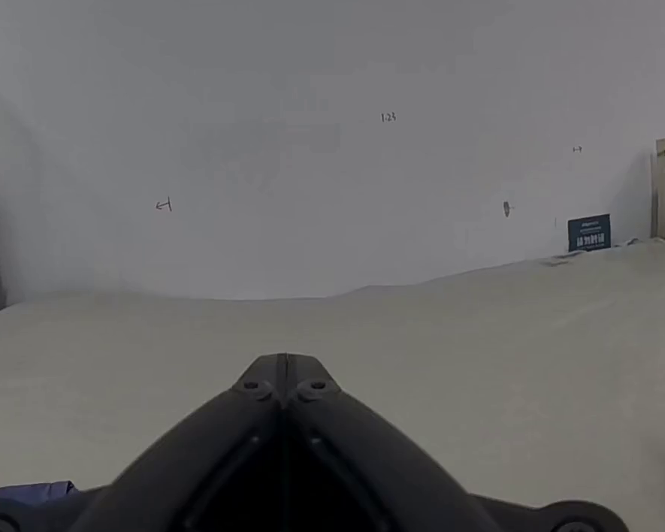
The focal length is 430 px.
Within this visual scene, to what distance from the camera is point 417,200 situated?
1.161 m

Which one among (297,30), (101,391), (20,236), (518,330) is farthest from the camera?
(20,236)

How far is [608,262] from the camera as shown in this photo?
103.5 cm

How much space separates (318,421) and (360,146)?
3.585 feet

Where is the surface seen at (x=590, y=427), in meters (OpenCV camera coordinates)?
(0.320, 0.215, 0.460)

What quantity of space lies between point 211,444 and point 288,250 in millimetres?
1100

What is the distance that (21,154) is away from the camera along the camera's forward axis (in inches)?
41.63

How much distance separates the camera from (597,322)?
72.6 centimetres

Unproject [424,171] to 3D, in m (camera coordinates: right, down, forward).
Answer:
(0.257, -0.253, 1.145)

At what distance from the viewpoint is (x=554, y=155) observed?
116.3 centimetres

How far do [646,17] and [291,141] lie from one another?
1.352 meters

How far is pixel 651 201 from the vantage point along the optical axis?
1.220 metres

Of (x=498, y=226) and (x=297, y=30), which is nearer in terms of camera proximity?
(x=297, y=30)

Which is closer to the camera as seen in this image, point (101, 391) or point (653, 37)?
point (101, 391)

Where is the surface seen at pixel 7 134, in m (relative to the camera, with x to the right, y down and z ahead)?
(-1.032, -0.368, 1.038)

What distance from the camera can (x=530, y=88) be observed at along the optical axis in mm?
1112

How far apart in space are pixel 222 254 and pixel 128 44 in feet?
2.203

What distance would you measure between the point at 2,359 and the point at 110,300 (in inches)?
17.77

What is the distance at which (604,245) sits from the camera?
124.0 cm

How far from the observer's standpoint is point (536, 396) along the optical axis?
55.0cm

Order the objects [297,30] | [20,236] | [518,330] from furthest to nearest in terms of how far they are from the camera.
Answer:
[20,236], [297,30], [518,330]

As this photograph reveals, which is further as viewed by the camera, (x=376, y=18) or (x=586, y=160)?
(x=586, y=160)

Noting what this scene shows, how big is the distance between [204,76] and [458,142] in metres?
0.739
